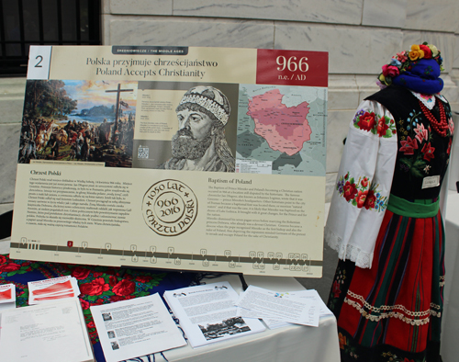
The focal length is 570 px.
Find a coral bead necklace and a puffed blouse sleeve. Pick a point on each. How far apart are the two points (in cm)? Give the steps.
Coral bead necklace: at (434, 121), depth ≈ 195.3 cm
Puffed blouse sleeve: at (363, 185), depth ≈ 193.2 cm
Gap in the image plane ≈ 33.1 cm
Depth gap = 195.3 − 193.2 = 2.1 cm
Distance = √(gap in the image plane² + depth gap²) = √(33.1² + 2.1²) = 33.2 cm
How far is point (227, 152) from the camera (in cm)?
169.0
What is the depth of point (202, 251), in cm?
166.6
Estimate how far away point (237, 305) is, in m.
1.596
